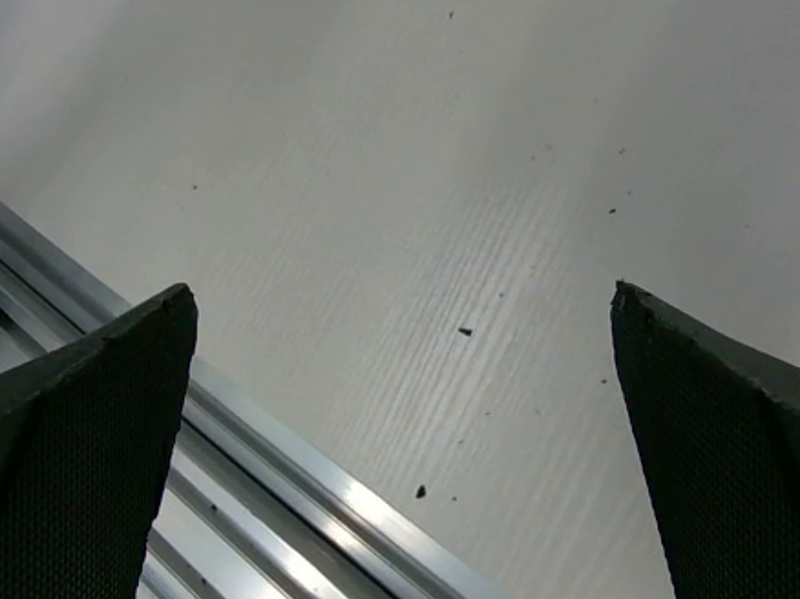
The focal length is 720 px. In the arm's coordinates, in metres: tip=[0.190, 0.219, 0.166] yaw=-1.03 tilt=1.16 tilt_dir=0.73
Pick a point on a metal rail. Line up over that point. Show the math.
Metal rail: pixel (269, 541)
Going straight down, the gripper lands at: (557, 341)
Error right in the image ≈ -0.136 m
Error up in the image ≈ -0.085 m
Image right, in the arm's axes = (cos(yaw), sin(yaw)) = (cos(-1.03), sin(-1.03)) = (0.515, -0.857)
Image up, in the arm's axes = (-sin(yaw), cos(yaw)) = (0.857, 0.515)
Move = error right × image right + error up × image up = -0.136 × (0.515, -0.857) + (-0.085) × (0.857, 0.515) = (-0.143, 0.073) m
Goal = tip + move = (0.190, 0.219) + (-0.143, 0.073) = (0.047, 0.292) m
Distance to move = √((-0.143)² + 0.073²) = 0.161 m
Lined up already (within 0.02 m)? 0.161 ≥ 0.02, so no
